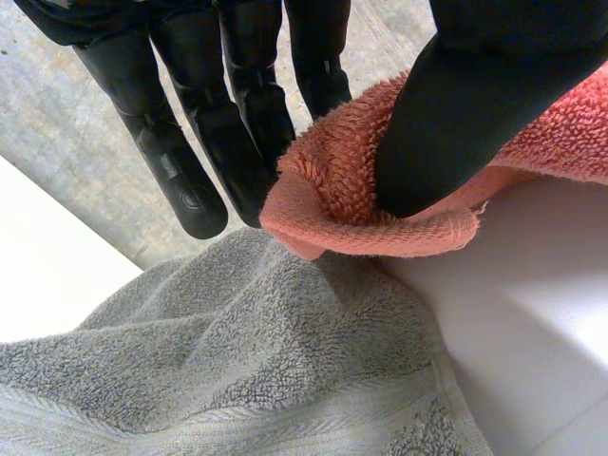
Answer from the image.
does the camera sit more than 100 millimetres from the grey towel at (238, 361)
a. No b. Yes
b. Yes

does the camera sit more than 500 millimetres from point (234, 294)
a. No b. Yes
a. No

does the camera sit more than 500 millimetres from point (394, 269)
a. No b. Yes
a. No

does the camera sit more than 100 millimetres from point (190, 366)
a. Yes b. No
a. Yes

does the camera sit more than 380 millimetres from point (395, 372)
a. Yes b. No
b. No

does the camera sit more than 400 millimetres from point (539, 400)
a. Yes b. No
b. No

